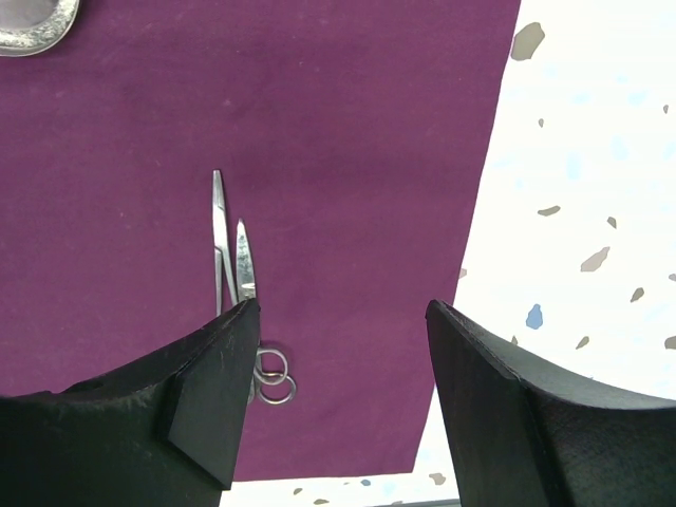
the point at (x=395, y=180) camera depth	23 centimetres.
the point at (x=479, y=394) camera depth	9 centimetres.
the point at (x=493, y=27) camera depth	20 centimetres.
the point at (x=632, y=374) camera depth	32 centimetres.
the point at (x=132, y=108) camera depth	20 centimetres.
the point at (x=624, y=316) camera depth	29 centimetres.
